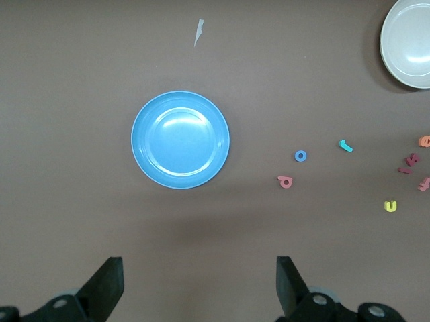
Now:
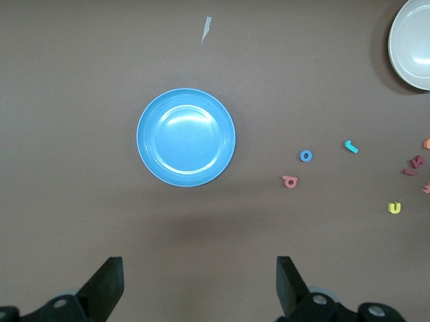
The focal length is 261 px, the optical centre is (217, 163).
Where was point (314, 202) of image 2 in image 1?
[309, 202]
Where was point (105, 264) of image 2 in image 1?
on the gripper
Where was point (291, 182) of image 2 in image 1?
[287, 182]
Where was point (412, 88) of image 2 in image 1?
[405, 86]
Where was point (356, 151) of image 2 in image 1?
[351, 150]
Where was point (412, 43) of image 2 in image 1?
[404, 42]
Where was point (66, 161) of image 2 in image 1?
[62, 165]
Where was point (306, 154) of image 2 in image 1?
[300, 154]
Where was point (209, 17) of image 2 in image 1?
[201, 20]
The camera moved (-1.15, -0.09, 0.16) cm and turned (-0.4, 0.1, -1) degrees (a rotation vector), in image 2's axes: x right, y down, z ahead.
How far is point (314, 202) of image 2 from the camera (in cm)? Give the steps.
Same point in image 1: (309, 202)
Lens distortion: small
Corrected for the turn = (309, 202) rotated by (0.4, -0.1, 1) degrees = (308, 202)
Disparity in x = 308 − 314 = -6 px, too small to triangulate
Estimated depth ≈ 57.3 cm
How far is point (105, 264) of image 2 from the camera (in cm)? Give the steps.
Same point in image 1: it moves with the camera, so can't triangulate
Estimated depth ≈ 13.8 cm
